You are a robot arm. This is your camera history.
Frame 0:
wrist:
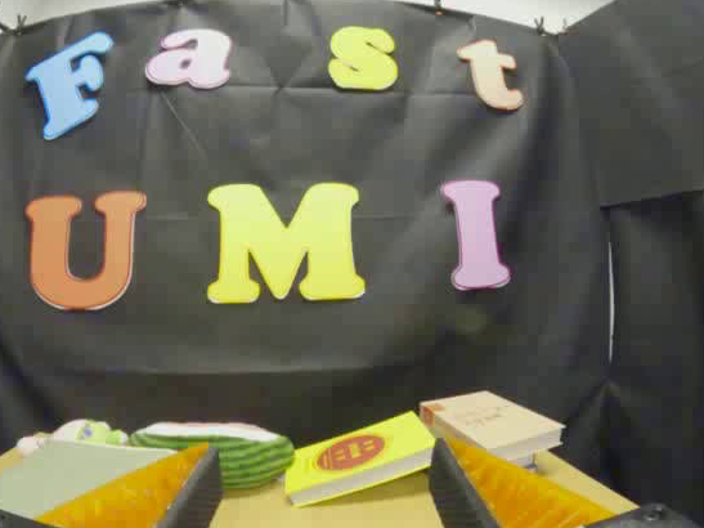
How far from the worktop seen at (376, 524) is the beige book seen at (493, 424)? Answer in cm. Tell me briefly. Close to 29.5 cm.
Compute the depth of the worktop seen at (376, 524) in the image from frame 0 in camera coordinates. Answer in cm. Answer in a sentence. It's roughly 53.4 cm from the lens.
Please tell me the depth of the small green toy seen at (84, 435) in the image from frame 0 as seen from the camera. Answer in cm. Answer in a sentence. I'd say 56.1 cm.
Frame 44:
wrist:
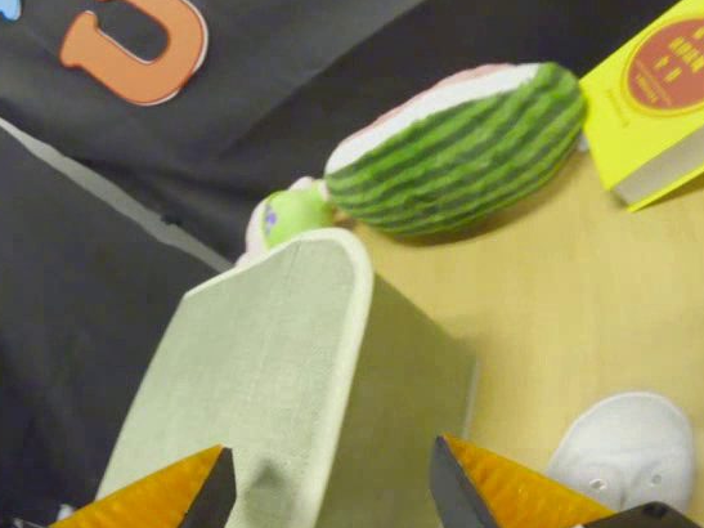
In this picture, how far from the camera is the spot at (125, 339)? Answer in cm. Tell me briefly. 82.1 cm.
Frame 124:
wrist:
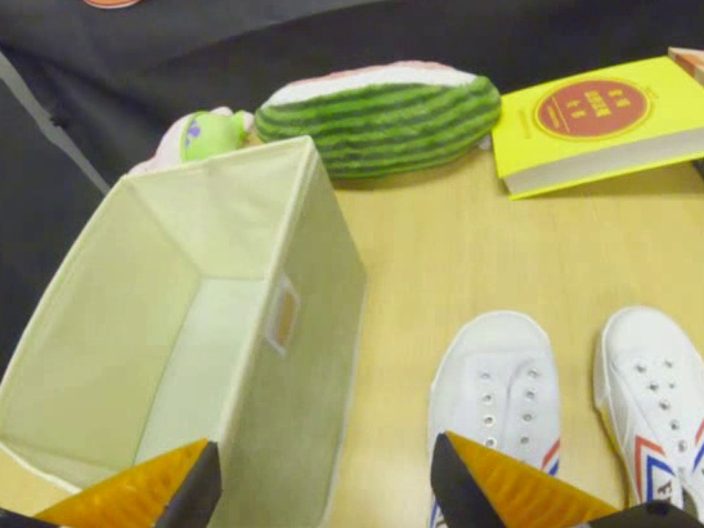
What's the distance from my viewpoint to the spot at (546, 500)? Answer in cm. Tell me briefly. Around 8.7 cm.
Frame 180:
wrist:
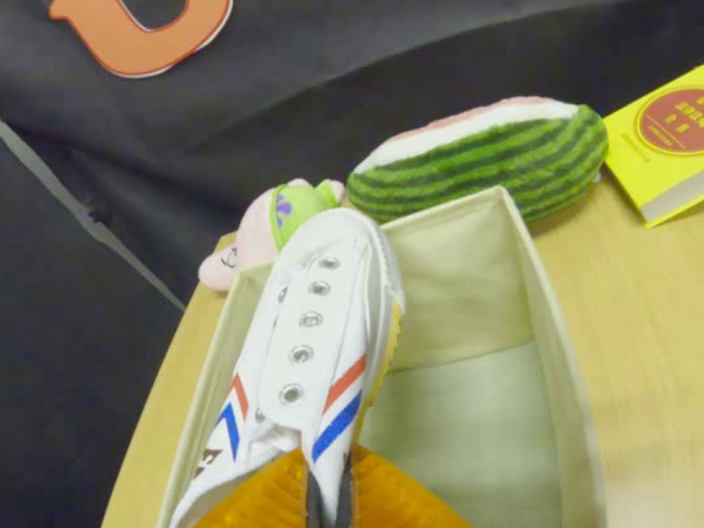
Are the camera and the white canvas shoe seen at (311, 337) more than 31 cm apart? Nope.
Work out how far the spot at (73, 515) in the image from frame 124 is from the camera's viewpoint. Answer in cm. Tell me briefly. Depth: 6.8 cm.
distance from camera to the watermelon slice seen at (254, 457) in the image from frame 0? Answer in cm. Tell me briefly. Close to 61.3 cm.
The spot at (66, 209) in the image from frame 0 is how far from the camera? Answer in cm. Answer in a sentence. It's 84.7 cm away.
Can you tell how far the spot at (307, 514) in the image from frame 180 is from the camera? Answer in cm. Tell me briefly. Approximately 9.2 cm.
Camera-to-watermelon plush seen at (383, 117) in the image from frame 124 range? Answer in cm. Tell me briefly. Roughly 40.2 cm.
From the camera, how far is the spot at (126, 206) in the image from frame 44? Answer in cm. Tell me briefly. Maybe 93.9 cm.
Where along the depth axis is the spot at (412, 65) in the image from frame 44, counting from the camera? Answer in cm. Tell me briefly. 54.0 cm, roughly.
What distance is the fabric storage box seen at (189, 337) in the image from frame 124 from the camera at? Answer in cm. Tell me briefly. Maybe 37.9 cm.
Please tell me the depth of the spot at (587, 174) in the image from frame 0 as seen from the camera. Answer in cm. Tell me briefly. Depth: 106.0 cm.
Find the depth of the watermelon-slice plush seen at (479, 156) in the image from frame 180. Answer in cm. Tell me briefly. 36.1 cm, roughly.
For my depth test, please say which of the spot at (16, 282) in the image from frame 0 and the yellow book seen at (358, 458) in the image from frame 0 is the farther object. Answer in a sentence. The spot at (16, 282) in the image from frame 0 is the more distant one.
